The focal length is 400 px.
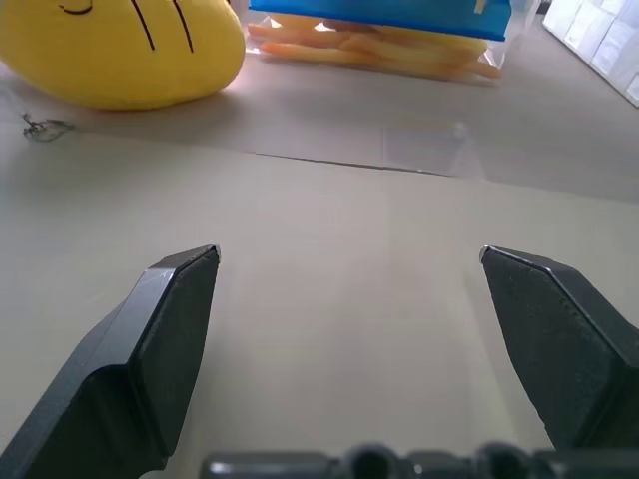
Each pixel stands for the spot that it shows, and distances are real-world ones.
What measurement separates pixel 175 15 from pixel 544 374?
0.577 ft

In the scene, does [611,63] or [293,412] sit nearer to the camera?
[293,412]

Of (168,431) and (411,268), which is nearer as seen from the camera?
(168,431)

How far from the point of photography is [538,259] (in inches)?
3.31

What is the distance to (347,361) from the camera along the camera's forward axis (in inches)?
4.12

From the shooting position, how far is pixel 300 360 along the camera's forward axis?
0.338ft

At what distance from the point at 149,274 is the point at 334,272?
0.207 feet

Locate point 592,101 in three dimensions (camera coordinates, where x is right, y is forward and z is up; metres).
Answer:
(0.188, 0.268, 0.097)

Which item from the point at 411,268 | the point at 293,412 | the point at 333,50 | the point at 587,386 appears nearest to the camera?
the point at 587,386

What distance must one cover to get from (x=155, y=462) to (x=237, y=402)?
2.6cm

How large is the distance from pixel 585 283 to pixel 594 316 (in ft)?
0.033

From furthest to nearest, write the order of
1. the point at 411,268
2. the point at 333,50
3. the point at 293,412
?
the point at 333,50 > the point at 411,268 > the point at 293,412

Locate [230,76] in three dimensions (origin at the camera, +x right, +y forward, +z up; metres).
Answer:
(-0.045, 0.197, 0.083)

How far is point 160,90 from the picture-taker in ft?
0.573

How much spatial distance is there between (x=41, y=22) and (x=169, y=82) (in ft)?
0.159

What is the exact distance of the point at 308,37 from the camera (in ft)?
0.801

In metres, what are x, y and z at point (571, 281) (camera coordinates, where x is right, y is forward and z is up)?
(0.048, 0.074, -0.008)

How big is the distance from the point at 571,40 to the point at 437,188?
281 millimetres

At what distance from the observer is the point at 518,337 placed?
0.085 metres

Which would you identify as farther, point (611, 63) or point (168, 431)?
point (611, 63)

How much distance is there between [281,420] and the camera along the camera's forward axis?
0.091 m

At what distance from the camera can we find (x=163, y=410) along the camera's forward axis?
0.217ft

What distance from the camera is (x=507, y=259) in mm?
91
